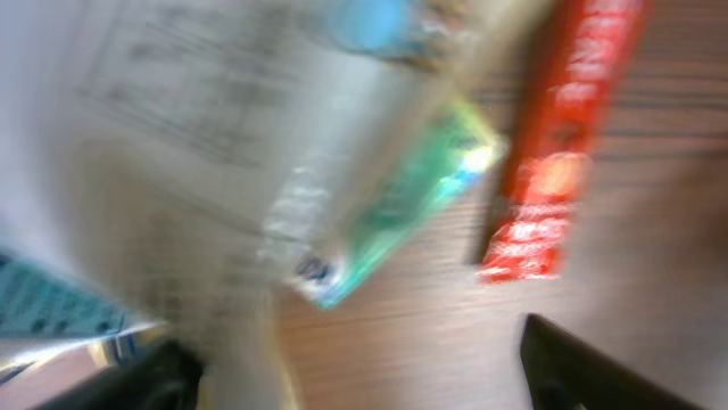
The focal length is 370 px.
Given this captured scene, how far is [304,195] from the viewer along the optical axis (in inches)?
4.55

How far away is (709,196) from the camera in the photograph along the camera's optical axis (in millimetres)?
160

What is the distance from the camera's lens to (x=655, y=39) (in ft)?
0.411

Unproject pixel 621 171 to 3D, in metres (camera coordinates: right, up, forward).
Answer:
(0.103, 0.014, 0.147)

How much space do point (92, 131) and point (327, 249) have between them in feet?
0.254

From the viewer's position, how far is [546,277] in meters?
0.164

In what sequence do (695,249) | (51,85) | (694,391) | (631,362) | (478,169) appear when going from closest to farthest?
(51,85)
(478,169)
(695,249)
(631,362)
(694,391)

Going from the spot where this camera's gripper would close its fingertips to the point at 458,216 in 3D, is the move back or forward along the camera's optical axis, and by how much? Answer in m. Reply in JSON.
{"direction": "forward", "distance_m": 0.048}

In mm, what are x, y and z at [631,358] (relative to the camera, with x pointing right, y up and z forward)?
(148, -84, 203)

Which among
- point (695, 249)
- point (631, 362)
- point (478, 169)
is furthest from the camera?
point (631, 362)

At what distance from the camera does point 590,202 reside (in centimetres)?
15.1

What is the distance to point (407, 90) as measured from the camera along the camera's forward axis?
11.4cm

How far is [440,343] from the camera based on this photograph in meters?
0.172

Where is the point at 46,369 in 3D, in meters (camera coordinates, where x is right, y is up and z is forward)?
(-0.121, -0.062, 0.138)

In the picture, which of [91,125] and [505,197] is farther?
[505,197]

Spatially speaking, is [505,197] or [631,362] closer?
[505,197]

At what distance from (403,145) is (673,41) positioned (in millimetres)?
101

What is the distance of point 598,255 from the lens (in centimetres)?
16.4

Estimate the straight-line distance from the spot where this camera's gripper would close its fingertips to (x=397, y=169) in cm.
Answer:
5.8

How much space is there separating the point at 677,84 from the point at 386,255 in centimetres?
12.5

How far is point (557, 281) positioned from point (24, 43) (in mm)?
205

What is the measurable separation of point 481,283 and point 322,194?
8.4cm

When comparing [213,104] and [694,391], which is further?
[694,391]

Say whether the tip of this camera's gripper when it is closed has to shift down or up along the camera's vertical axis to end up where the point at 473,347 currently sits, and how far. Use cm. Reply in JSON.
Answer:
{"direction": "down", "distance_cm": 3.4}

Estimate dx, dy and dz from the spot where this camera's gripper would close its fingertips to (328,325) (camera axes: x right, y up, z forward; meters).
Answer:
(-0.015, -0.016, 0.060)

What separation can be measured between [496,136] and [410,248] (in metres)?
0.053

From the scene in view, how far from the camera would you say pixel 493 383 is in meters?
0.192
